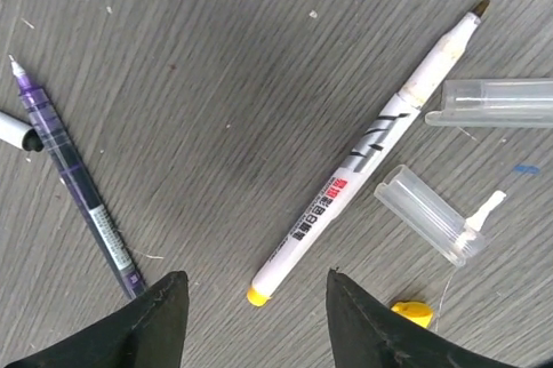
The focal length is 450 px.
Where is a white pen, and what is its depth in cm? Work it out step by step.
Location: (405, 106)
Endpoints: (252, 303), (486, 0)
Size in pixels = √((486 - 252)² + (303 - 0)²) = 383 px
Physical size ≈ 13.2 cm
Distance = focal length × physical size / size in pixels = 450 × 13.2 / 383 = 15.5 cm
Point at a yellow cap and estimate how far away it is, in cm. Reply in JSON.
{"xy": [257, 298], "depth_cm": 18.6}
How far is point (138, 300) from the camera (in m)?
0.117
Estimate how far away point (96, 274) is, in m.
0.215
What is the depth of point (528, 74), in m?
0.134
